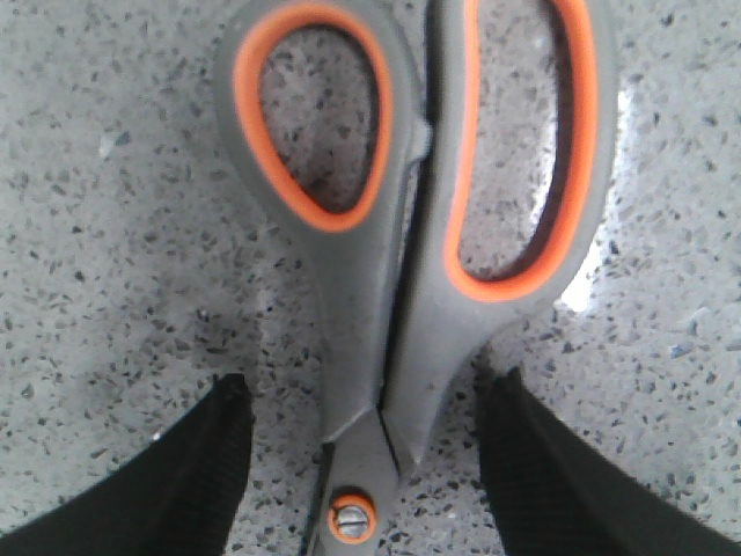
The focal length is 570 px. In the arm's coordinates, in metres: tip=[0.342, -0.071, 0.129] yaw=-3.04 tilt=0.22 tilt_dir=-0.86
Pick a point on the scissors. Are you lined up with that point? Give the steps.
Scissors: pixel (402, 323)
Going straight down, the gripper lands at: (371, 410)
Offset right in the image ≈ 0.006 m
Offset up in the image ≈ 0.018 m
Image right, in the arm's axes = (cos(yaw), sin(yaw)) = (cos(-3.04), sin(-3.04)) = (-0.995, -0.101)
Image up, in the arm's axes = (-sin(yaw), cos(yaw)) = (0.101, -0.995)
Move = offset right × image right + offset up × image up = 0.006 × (-0.995, -0.101) + 0.018 × (0.101, -0.995) = (-0.004, -0.019) m
New position = tip + move = (0.342, -0.071) + (-0.004, -0.019) = (0.338, -0.090) m
Length of the move = √((-0.004)² + (-0.019)²) = 0.019 m
Lined up (within 0.02 m)? 0.019 < 0.02, so yes
